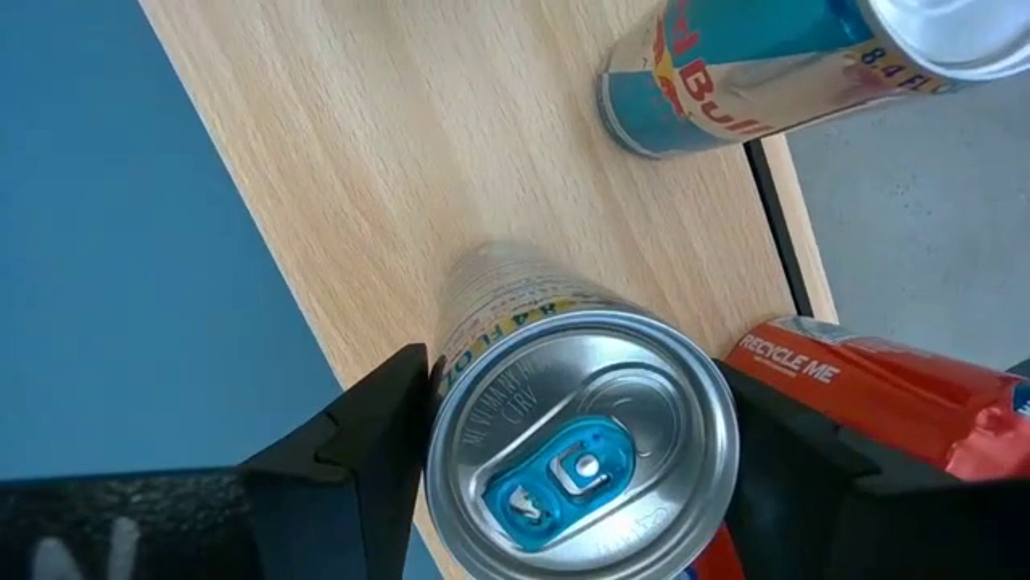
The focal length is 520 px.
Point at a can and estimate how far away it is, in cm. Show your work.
Pixel: (581, 464)
Opposite edges: (440, 406), (735, 435)
Size in the image = sqrt((735 - 440)^2 + (435 - 406)^2) = 296 px
Physical size: about 4.7 cm
Depth = focal length * physical size / size in the image = 520 * 4.7 / 296 = 8.3 cm
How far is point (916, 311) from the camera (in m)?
1.204
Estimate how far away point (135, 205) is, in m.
0.231
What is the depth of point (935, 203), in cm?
117.8
